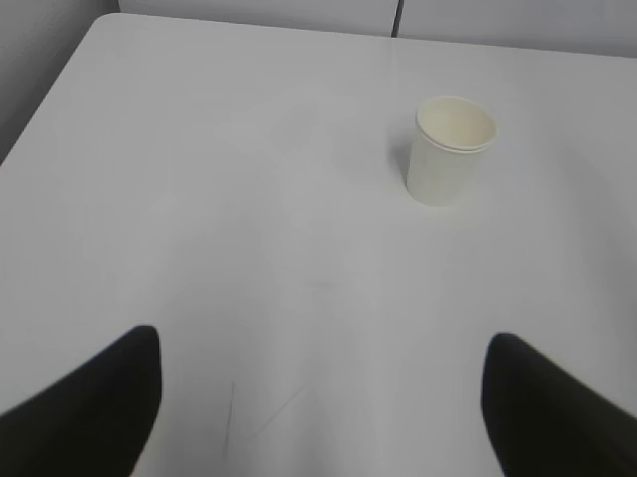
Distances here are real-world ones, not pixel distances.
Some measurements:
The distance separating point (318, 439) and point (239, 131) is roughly 13 inches.
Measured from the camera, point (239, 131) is 21 inches away.
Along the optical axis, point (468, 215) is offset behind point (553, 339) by 3 inches.
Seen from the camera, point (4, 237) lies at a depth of 16 inches.
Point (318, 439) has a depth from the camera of 13 inches.
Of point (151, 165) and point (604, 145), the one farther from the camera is point (604, 145).
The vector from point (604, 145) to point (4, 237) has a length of 24 inches.
